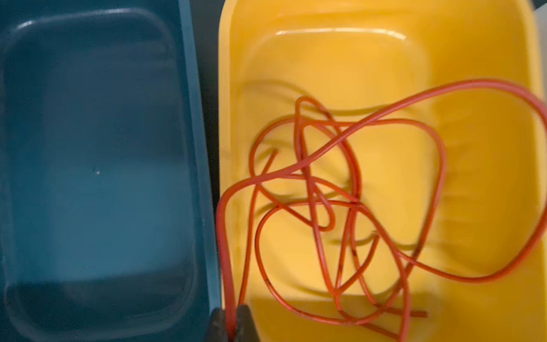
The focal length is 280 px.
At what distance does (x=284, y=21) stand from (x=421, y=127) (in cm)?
11.9

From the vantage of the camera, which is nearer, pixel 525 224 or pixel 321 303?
pixel 525 224

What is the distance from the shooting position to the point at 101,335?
0.18m

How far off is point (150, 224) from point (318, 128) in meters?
0.14

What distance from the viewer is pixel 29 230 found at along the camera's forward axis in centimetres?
17.1

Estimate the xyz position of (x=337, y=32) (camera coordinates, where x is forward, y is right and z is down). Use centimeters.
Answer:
(21.2, 4.4, -9.4)

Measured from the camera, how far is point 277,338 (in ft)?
0.64

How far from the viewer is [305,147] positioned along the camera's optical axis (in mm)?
203

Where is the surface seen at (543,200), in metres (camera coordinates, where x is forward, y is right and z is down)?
(0.163, 0.131, 0.014)

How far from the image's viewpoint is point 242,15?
157 mm

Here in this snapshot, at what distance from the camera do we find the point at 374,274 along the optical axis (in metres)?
0.21

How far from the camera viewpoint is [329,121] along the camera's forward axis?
20.8cm

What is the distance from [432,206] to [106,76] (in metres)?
0.25

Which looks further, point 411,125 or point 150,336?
point 411,125

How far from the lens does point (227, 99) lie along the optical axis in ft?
0.45

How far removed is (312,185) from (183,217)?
9.2 cm

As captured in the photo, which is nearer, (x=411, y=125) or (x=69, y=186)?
(x=69, y=186)

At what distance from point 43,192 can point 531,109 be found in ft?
0.96

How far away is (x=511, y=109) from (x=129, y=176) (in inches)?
9.01

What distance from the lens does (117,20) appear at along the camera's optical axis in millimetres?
185

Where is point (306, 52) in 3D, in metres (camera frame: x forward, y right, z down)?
(0.208, 0.022, -0.080)
